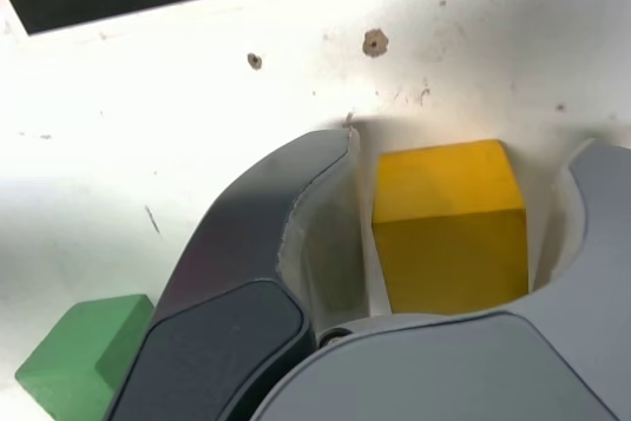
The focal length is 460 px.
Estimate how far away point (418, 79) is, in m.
0.14
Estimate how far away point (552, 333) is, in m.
0.06
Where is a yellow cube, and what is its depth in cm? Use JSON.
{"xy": [448, 219], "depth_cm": 11.8}
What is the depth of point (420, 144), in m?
0.15
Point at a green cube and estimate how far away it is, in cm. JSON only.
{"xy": [77, 367], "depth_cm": 17.8}
